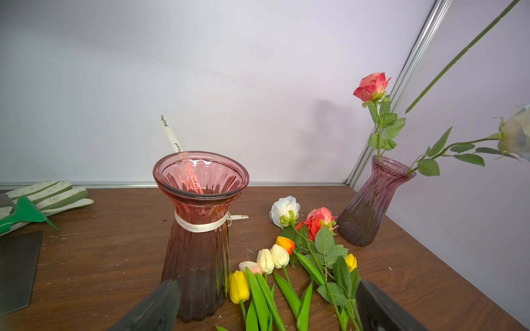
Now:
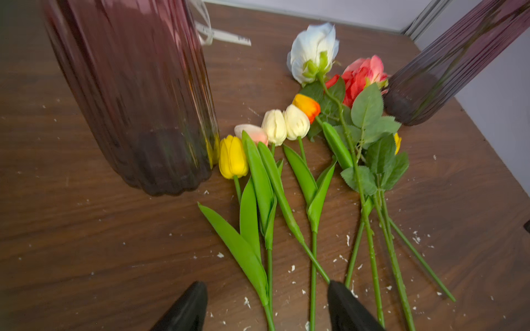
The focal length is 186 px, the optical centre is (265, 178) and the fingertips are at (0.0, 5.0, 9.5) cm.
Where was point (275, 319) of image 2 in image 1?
out of view
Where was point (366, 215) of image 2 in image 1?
[344, 324]
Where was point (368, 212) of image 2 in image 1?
[346, 321]
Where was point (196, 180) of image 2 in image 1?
[216, 307]
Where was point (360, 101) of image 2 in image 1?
[319, 237]
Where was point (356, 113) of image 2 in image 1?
[318, 244]
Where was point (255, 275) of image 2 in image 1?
out of view
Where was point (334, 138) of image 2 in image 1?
[307, 264]
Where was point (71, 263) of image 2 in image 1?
out of view
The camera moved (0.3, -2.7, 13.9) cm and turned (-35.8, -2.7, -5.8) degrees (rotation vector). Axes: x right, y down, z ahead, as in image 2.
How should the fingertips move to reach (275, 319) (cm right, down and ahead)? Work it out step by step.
In image 1: out of view, so can't triangulate
Depth by eye ≈ 18.2 cm
Right of the camera ≈ 1.0 cm
Down from the camera ≈ 12.9 cm
From the fingertips = (right, down, depth) − fingertips = (1.0, 12.9, 18.2) − (0.0, 5.0, 9.5) = (1.0, 7.9, 8.7) cm
Between the fingers? no
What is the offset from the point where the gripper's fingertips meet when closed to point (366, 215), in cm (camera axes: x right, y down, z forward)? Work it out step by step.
In image 1: (344, 324)
Lens distortion: small, but non-square pixels can throw off triangulation
Depth by eye ≈ 24.9 cm
Right of the camera ≈ 13.5 cm
Down from the camera ≈ 4.5 cm
From the fingertips = (right, down, depth) − fingertips = (13.5, 4.5, 24.9) − (0.0, 5.0, 9.5) = (13.5, -0.5, 15.4) cm
Between the fingers? no
